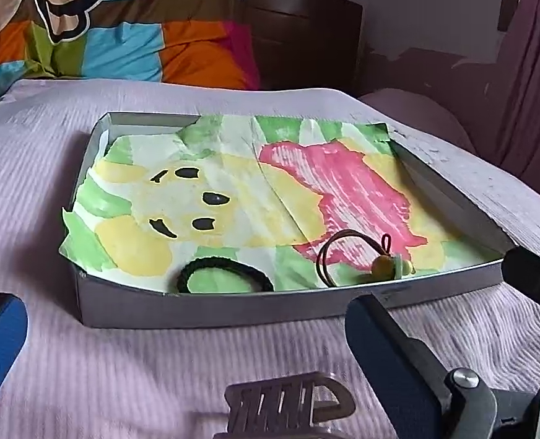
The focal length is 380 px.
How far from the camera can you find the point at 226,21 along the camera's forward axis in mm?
1367

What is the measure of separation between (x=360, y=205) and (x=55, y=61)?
3.845 feet

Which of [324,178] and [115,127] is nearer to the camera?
[115,127]

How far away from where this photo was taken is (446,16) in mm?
1238

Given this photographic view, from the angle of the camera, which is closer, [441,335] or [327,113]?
[441,335]

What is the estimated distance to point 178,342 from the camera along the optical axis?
0.19 meters

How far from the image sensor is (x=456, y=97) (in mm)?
1221

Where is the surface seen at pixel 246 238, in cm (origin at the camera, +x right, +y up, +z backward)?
(-1.7, -1.3, -27.6)

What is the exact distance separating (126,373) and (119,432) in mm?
34

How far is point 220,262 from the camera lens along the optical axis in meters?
0.24

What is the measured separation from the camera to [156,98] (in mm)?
482

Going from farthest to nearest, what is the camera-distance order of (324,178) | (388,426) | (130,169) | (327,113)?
(327,113) → (324,178) → (130,169) → (388,426)

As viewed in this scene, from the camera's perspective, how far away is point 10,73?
3.068 feet

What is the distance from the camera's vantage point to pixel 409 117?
45.81 inches

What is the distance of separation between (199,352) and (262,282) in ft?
0.21

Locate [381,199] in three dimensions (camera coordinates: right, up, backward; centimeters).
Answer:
(11.6, 1.9, -38.3)

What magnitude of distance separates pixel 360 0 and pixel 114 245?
1899mm

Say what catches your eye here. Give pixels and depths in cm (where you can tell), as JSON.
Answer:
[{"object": "green charm", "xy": [384, 268], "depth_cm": 25.7}, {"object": "shallow grey tray", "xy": [224, 308], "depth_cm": 19.0}, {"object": "black hair tie", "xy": [224, 275]}]
